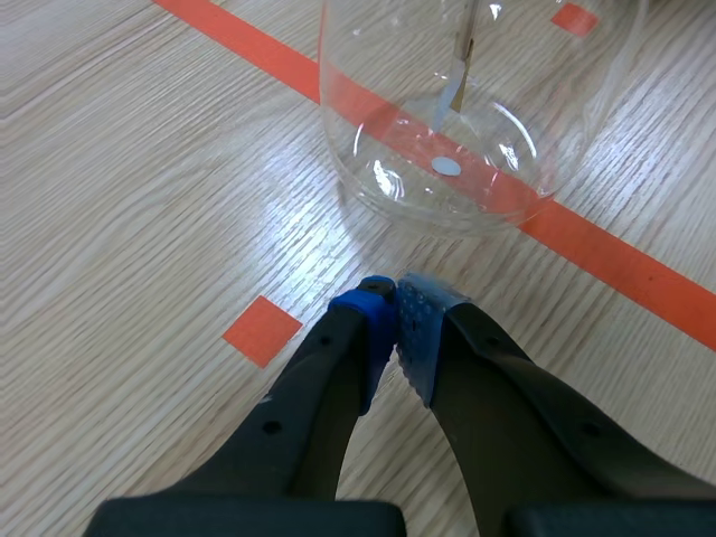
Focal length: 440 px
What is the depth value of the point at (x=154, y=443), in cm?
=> 13.6 cm
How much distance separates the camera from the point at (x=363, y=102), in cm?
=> 19.8 cm
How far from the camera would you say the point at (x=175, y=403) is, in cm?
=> 14.2 cm
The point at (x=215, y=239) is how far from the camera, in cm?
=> 16.9 cm
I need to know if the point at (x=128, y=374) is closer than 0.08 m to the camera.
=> no
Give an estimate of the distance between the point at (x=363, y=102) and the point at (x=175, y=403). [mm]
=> 146 mm
